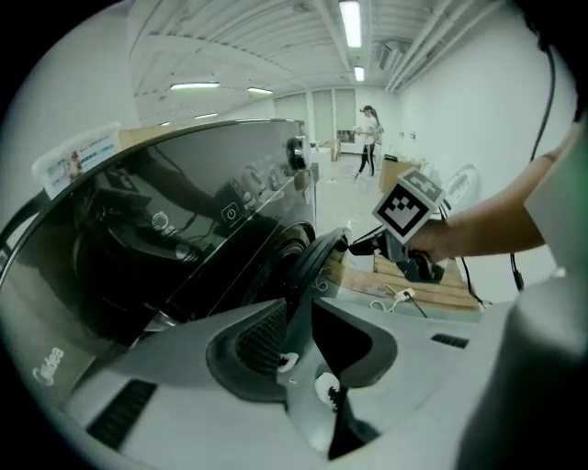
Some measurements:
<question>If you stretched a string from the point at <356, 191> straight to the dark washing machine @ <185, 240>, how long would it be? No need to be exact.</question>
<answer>279 cm</answer>
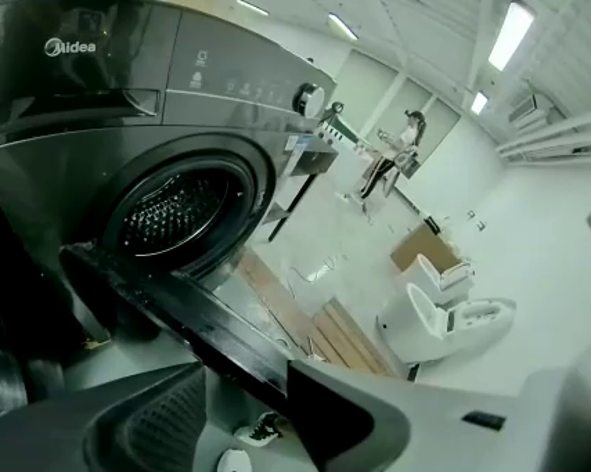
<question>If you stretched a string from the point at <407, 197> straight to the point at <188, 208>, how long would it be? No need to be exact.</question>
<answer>583 cm</answer>
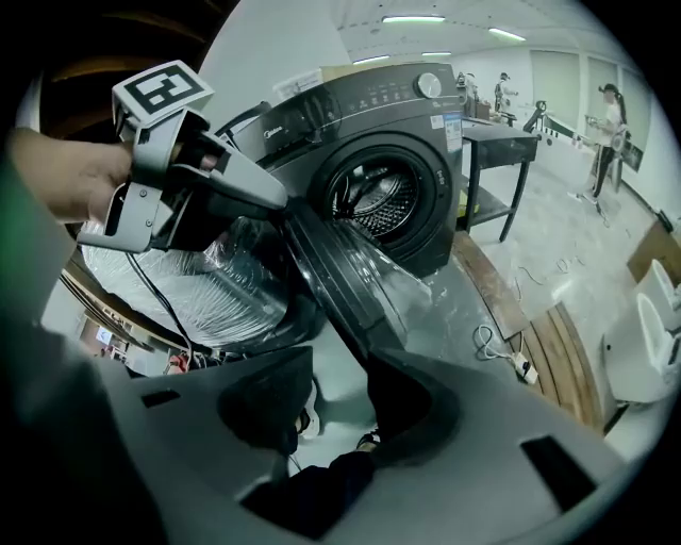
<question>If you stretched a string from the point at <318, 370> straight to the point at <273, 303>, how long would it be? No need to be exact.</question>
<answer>39 cm</answer>
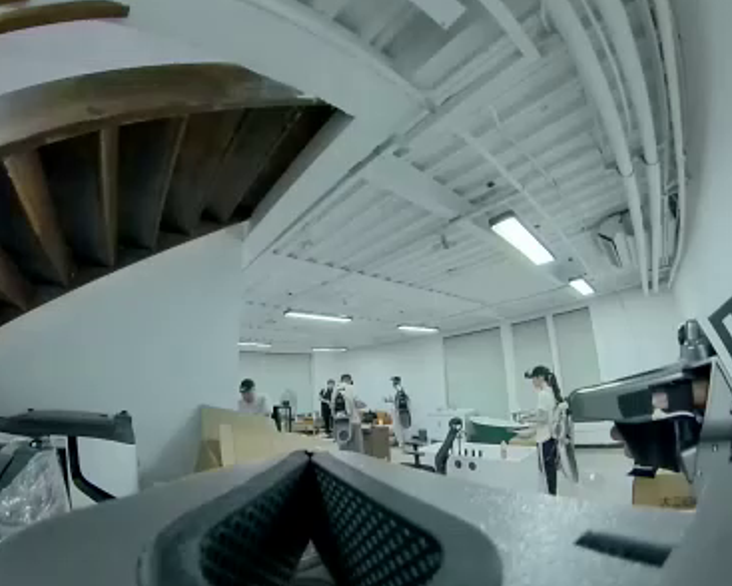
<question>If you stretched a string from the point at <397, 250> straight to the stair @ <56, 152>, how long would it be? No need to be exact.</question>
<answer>275 cm</answer>
